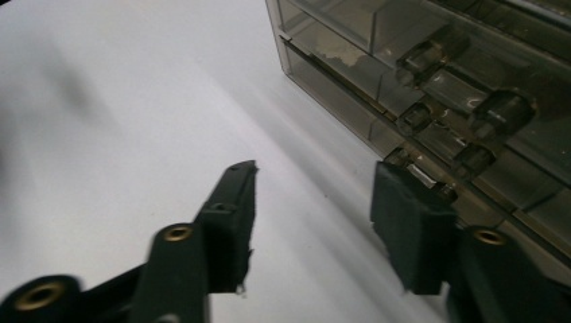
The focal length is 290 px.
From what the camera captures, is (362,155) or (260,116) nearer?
(362,155)

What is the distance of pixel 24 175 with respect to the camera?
213 mm

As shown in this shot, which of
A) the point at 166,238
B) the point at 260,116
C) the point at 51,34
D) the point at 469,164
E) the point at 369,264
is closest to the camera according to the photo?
the point at 166,238

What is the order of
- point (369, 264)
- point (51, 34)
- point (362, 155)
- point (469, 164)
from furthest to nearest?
point (51, 34), point (362, 155), point (369, 264), point (469, 164)

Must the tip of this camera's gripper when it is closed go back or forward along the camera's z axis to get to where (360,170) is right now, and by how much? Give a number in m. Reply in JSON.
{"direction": "forward", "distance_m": 0.051}

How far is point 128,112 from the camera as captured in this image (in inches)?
8.67

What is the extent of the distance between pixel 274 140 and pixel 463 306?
136 mm

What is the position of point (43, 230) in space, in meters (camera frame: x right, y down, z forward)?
(-0.156, 0.044, 0.188)

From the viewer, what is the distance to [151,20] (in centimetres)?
26.5

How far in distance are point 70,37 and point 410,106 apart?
1.049ft

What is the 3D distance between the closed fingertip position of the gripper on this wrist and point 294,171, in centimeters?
5.9

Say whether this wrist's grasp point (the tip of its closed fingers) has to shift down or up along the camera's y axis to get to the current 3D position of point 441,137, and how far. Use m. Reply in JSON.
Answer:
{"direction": "up", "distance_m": 0.018}

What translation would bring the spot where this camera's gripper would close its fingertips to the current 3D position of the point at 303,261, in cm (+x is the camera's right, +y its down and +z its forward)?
(0.1, 4.2, 3.6)

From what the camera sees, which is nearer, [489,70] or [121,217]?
[489,70]

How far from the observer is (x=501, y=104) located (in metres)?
0.074

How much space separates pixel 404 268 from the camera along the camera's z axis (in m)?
0.079

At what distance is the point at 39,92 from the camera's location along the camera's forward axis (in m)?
0.252

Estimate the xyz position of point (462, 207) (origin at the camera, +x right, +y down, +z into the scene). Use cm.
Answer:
(8.0, 2.0, 13.0)

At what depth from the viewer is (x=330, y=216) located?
0.155m

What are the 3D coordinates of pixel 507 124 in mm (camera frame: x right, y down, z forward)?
(56, -10, 73)

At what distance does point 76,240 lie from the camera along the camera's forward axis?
180mm

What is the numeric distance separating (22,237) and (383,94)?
0.236m

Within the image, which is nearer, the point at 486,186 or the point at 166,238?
the point at 166,238

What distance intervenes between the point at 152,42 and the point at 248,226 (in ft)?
0.761

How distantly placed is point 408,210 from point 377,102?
72 mm

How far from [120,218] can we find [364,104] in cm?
15.9

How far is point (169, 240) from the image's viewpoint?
64 millimetres
